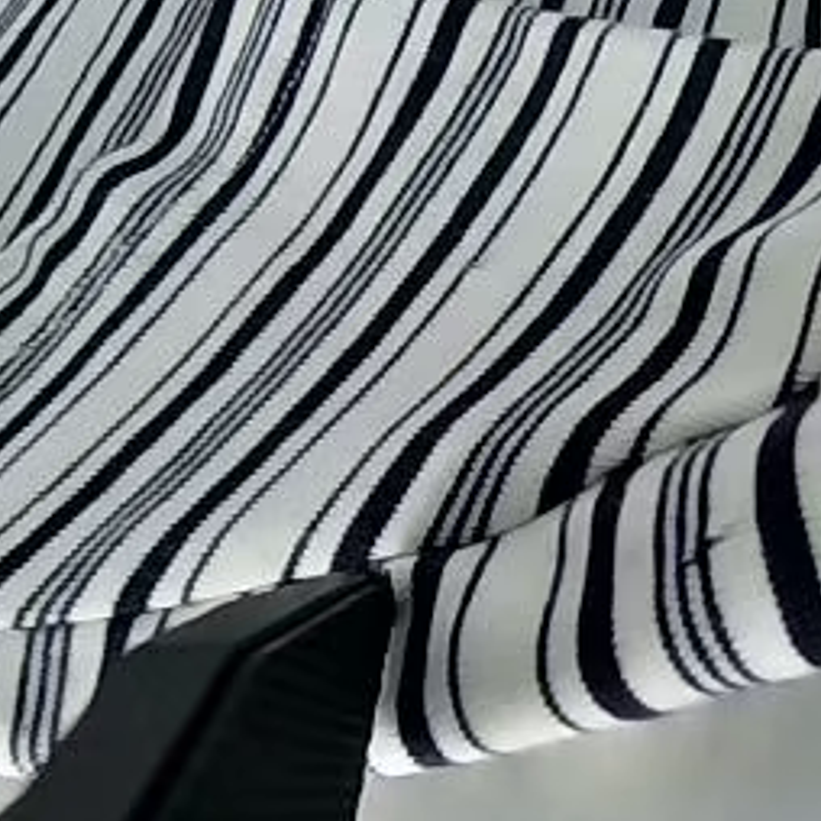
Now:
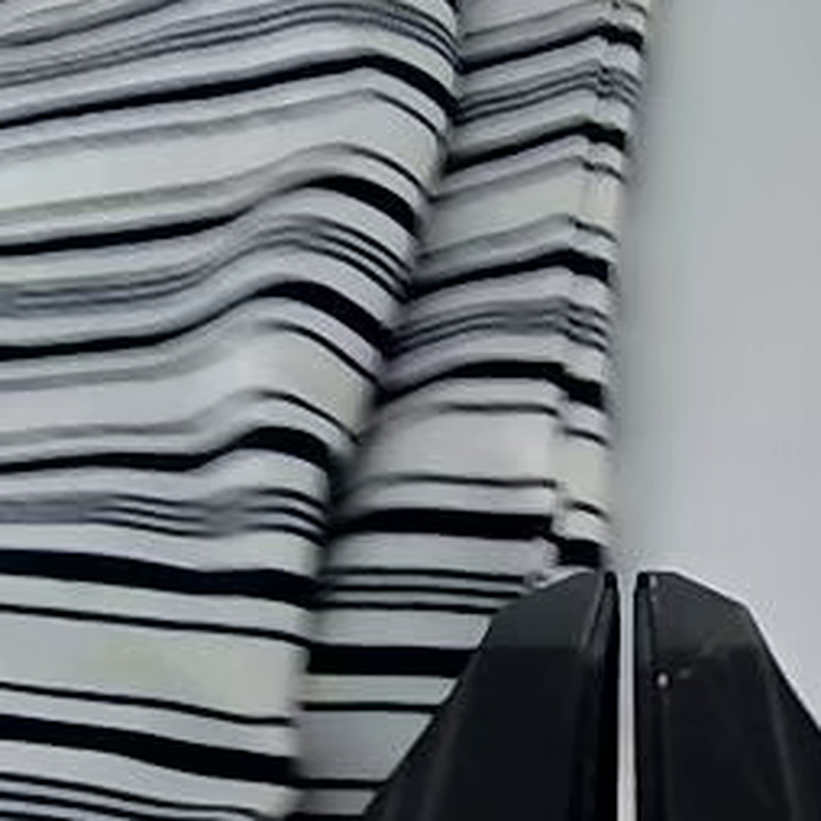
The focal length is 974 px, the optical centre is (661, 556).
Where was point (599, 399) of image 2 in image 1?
moved
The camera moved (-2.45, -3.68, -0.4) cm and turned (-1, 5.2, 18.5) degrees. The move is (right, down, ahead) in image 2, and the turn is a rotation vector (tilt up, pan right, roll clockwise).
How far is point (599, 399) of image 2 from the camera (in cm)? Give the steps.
Same point in image 1: it moved, so can't triangulate
Depth by eye ~ 15.1 cm
